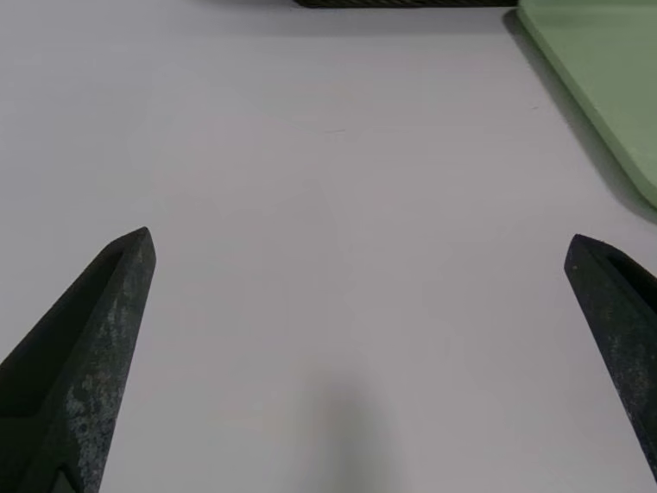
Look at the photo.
How far is the surface at (58, 242) from the surface at (621, 377) in cm? -> 23.3 centimetres
Please determine whether the surface at (580, 421) is closer to the camera than the surface at (621, 377). (Y/N) -> N
If you measured from the camera, would the surface at (220, 255) or the surface at (385, 399) be closer? -> The surface at (385, 399)
What distance separates the surface at (58, 242) from the camera in cm? -> 25.1 centimetres
